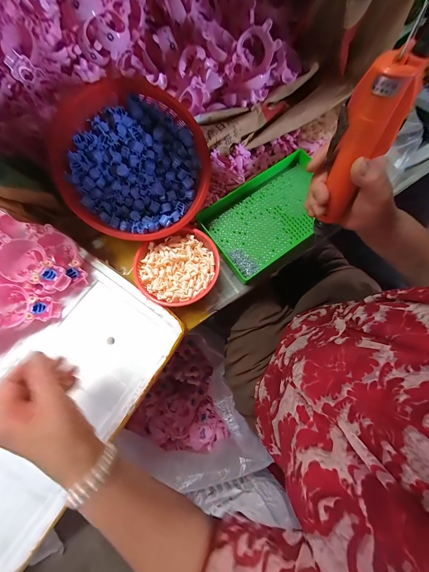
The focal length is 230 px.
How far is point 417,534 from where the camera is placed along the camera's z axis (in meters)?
0.134

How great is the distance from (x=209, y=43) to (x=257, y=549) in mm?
675

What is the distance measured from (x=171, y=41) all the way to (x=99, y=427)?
0.644m

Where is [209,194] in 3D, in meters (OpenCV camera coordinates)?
(-0.009, -0.159, 0.408)

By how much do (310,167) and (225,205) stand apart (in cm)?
19.2

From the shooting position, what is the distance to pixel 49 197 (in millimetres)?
351

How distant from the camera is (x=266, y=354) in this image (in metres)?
0.446

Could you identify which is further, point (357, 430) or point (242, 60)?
point (242, 60)

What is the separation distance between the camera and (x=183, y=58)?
0.421m

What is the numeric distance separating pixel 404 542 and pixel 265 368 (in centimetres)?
29.8

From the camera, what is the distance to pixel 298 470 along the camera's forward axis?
0.224 m

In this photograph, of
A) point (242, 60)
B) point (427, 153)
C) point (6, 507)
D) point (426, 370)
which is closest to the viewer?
point (426, 370)

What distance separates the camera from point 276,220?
17.05 inches

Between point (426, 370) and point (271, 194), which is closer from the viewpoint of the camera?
point (426, 370)

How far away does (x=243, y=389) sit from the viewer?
46.3 cm

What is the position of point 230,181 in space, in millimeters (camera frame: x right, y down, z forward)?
(29, -190, 424)

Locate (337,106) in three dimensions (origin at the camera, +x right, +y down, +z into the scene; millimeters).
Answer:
(224, -329, 429)

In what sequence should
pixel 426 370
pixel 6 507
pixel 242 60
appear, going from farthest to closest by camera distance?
pixel 242 60
pixel 6 507
pixel 426 370

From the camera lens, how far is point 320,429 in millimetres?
229

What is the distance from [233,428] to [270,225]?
45.2 cm

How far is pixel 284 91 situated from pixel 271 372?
51.5 cm

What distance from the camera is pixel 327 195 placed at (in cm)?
26.9
